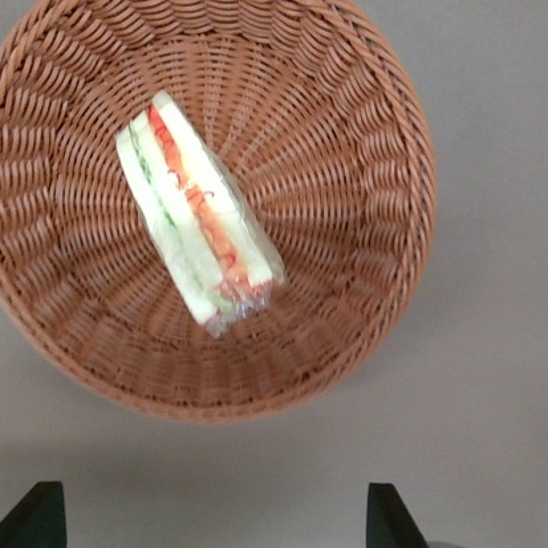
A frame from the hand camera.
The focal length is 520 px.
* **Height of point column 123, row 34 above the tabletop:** 0.9 in
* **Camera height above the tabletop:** 15.0 in
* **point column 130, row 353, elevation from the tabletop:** 1.0 in
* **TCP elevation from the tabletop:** 9.7 in
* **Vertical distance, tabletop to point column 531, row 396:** 0.0 in
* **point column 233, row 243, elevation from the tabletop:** 4.5 in
